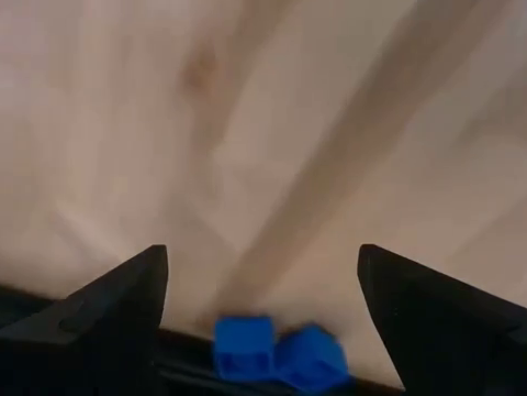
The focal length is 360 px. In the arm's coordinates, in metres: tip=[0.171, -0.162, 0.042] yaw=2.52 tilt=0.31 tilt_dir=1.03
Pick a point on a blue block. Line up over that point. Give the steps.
Blue block: pixel (244, 334)
Spot straight below the gripper: (248, 172)
Error right in the image ≈ 0.001 m
Error up in the image ≈ -0.105 m
Image right, in the arm's axes = (cos(yaw), sin(yaw)) = (cos(2.52), sin(2.52)) = (-0.813, 0.582)
Image up, in the arm's axes = (-sin(yaw), cos(yaw)) = (-0.582, -0.813)
Move = error right × image right + error up × image up = 0.001 × (-0.813, 0.582) + (-0.105) × (-0.582, -0.813) = (0.060, 0.086) m
Target = tip + move = (0.171, -0.162) + (0.060, 0.086) = (0.231, -0.076) m
Length of the move = √(0.060² + 0.086²) = 0.105 m
Lined up before the move (within 0.02 m)? 0.105 ≥ 0.02, so no
